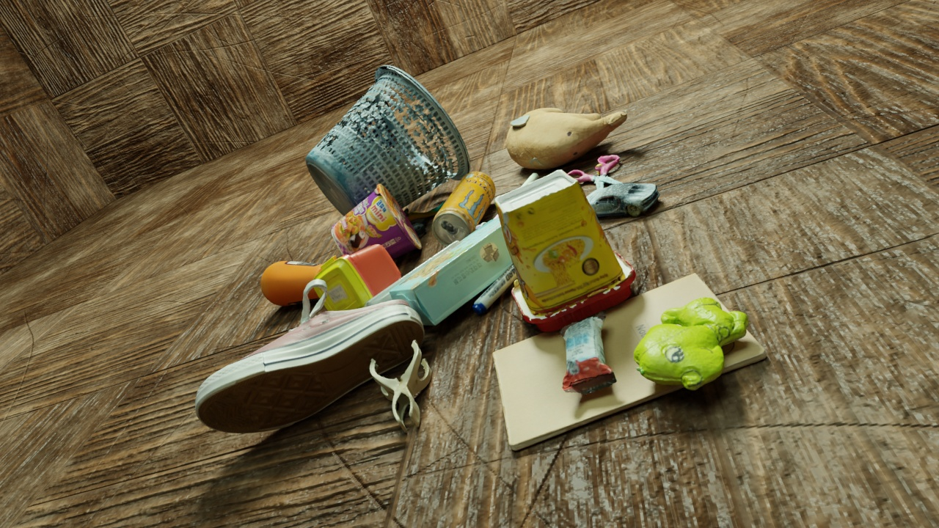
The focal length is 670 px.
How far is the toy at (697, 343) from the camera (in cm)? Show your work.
Edge pixels: (713, 299), (661, 384)
Actual size ≈ 7.7 cm
Apparent size = √((713 - 661)² + (384 - 299)²) = 100 px
Depth = focal length · actual size / apparent size = 670 · 7.7 / 100 = 51.6 cm
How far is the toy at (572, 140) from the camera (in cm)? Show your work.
Edge pixels: (511, 121), (624, 121)
Actual size ≈ 17.9 cm
Apparent size = 624 - 511 = 113 px
Depth = focal length · actual size / apparent size = 670 · 17.9 / 113 = 106.1 cm
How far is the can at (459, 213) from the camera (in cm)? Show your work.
Edge pixels: (489, 176), (439, 242)
Actual size ≈ 12.1 cm
Apparent size = √((489 - 439)² + (242 - 176)²) = 83 px
Depth = focal length · actual size / apparent size = 670 · 12.1 / 83 = 97.7 cm
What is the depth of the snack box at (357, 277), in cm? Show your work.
Edge pixels: (324, 302), (400, 276)
Actual size ≈ 10.3 cm
Apparent size = √((400 - 324)² + (302 - 276)²) = 80 px
Depth = focal length · actual size / apparent size = 670 · 10.3 / 80 = 86.3 cm
